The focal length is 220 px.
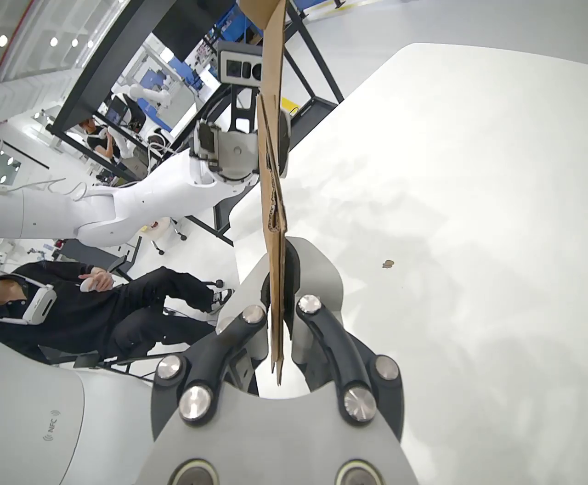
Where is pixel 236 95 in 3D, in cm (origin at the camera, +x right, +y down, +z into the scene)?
(-6.5, -18.3, 28.4)

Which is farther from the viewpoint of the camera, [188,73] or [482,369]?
[188,73]

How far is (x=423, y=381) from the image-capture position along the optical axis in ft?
0.665

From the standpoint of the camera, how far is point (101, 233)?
0.432 metres

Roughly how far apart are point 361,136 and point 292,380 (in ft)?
1.396

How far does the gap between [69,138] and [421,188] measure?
0.942 metres

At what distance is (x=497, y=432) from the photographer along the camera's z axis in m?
0.155

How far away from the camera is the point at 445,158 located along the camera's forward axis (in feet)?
0.967

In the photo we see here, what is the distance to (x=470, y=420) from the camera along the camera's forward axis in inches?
6.65

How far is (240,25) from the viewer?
98.85 inches

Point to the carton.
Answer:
(270,183)

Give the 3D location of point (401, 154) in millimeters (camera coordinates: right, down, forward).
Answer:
(182, -129, 344)

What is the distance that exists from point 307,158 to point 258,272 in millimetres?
441

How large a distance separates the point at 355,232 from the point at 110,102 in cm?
222.7

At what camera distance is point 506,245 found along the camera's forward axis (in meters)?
0.211

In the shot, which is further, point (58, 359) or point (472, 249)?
point (58, 359)

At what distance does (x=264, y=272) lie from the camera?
10.6 cm

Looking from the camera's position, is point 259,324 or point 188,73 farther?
point 188,73

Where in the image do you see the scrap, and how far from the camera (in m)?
(387,263), 0.279 m
